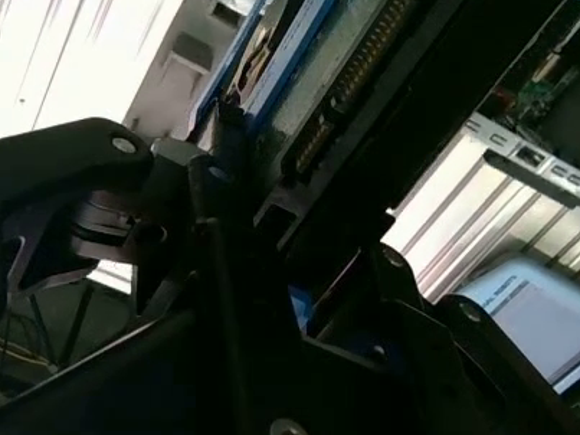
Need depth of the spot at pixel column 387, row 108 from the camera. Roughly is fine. 11 centimeters
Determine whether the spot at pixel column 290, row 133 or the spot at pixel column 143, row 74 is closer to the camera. the spot at pixel column 290, row 133
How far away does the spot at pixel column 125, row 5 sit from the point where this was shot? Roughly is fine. 49 centimeters
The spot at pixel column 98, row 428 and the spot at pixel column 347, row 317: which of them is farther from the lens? the spot at pixel column 347, row 317
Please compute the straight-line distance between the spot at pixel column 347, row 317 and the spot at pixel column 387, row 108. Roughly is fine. 4 centimeters
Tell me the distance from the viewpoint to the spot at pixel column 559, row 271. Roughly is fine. 70 centimeters
